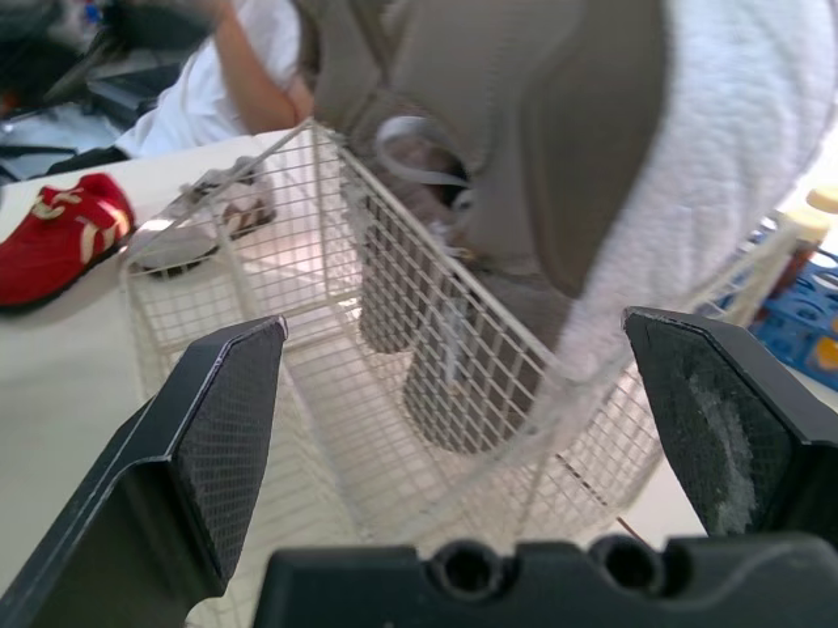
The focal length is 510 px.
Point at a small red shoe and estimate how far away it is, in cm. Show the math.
Position in the image: (73, 228)
Endpoints: (30, 211), (80, 276)
Apparent size = sqrt((80 - 30)**2 + (276 - 211)**2) = 82 px
Actual size ~ 7.5 cm
Depth = focal length * actual size / apparent size = 510 * 7.5 / 82 = 46.6 cm
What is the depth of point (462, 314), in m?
0.214
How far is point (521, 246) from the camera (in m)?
0.155
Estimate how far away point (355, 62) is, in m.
0.231
